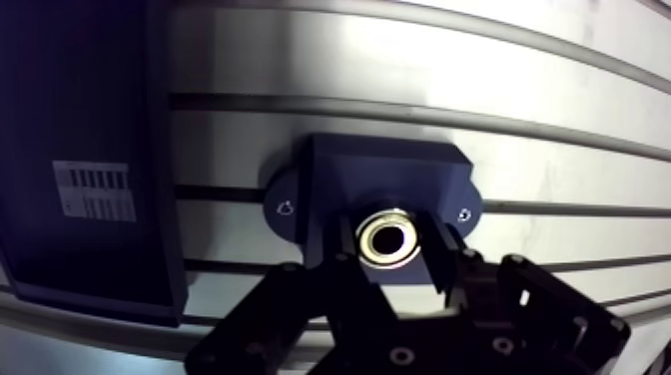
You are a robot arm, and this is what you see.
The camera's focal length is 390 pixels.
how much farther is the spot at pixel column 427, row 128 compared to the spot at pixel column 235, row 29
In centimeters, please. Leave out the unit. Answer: 2.8
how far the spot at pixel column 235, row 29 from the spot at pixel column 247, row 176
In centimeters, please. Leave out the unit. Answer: 7.4
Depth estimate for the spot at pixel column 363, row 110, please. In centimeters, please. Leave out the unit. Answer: 18.5
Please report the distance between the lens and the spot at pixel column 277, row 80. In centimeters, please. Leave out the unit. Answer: 17.1
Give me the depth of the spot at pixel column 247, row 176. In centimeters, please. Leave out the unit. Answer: 19.4
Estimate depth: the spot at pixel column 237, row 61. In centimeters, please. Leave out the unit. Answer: 16.6
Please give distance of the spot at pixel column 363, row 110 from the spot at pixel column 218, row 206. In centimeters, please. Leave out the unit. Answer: 9.2
